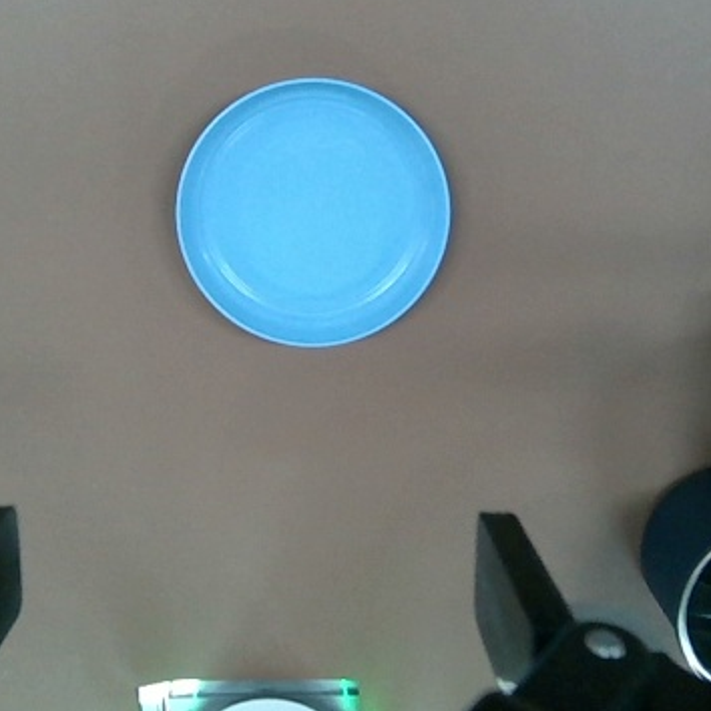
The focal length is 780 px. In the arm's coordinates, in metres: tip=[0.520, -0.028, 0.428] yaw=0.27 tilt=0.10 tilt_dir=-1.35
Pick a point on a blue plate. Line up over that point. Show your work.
Blue plate: pixel (312, 195)
Going straight down, the gripper lands at: (288, 208)
Error right in the image ≈ 0.018 m
Error up in the image ≈ 0.009 m
Image right, in the arm's axes = (cos(yaw), sin(yaw)) = (cos(0.27), sin(0.27)) = (0.964, 0.267)
Image up, in the arm's axes = (-sin(yaw), cos(yaw)) = (-0.267, 0.964)
Move = error right × image right + error up × image up = 0.018 × (0.964, 0.267) + 0.009 × (-0.267, 0.964) = (0.015, 0.013) m
Goal = tip + move = (0.520, -0.028) + (0.015, 0.013) = (0.535, -0.015) m
Distance to move = √(0.015² + 0.013²) = 0.01985 m
Lined up before moving (within 0.02 m)? 0.01985 < 0.02, so yes
